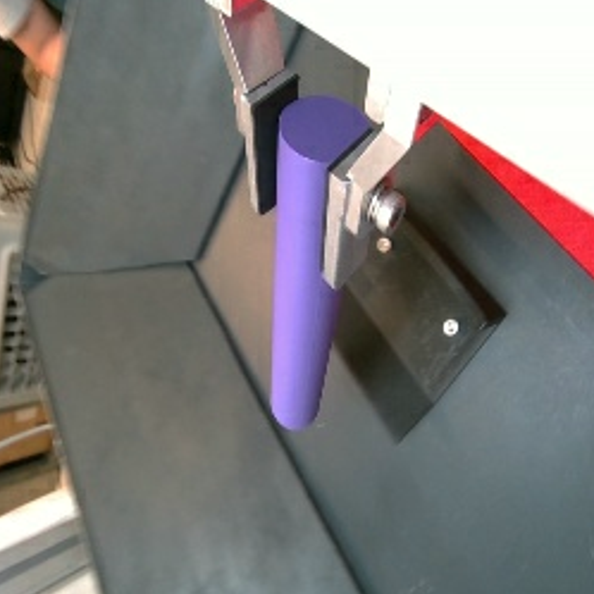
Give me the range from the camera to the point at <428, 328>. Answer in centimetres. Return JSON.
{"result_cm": 30.6}

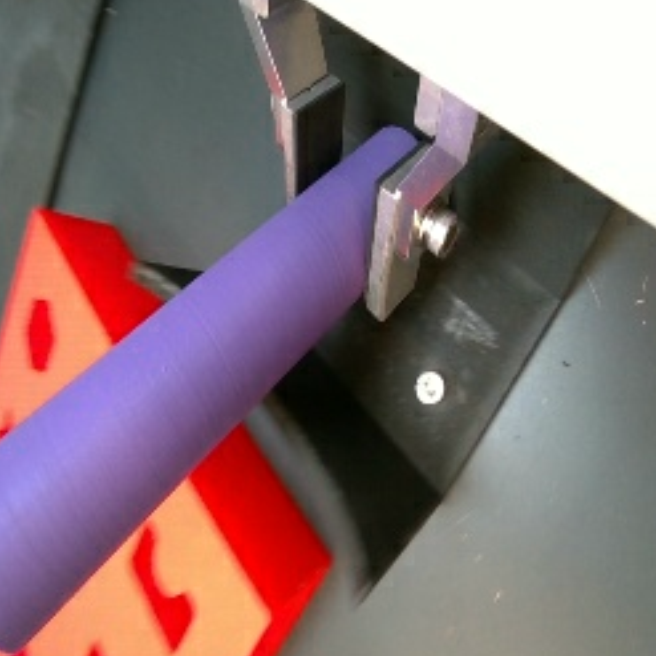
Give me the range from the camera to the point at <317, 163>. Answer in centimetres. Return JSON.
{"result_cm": 15.8}

